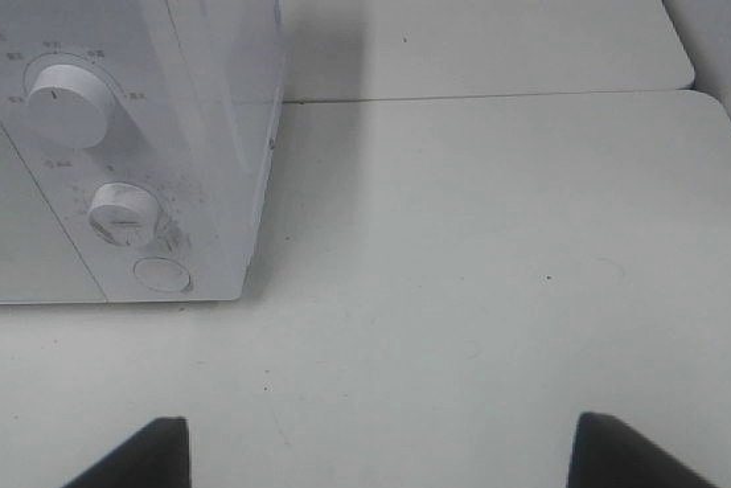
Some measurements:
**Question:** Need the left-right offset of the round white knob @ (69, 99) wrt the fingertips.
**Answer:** Maybe 139 mm left.

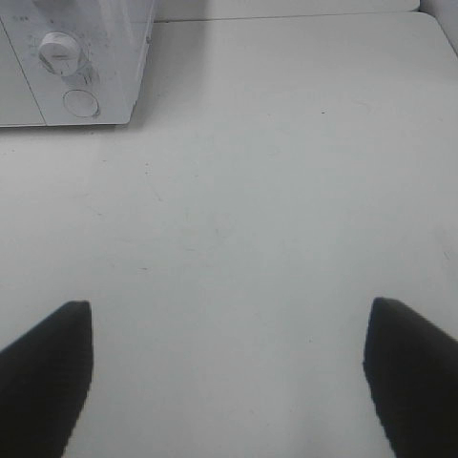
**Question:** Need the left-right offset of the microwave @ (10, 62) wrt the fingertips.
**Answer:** Maybe 203 mm left.

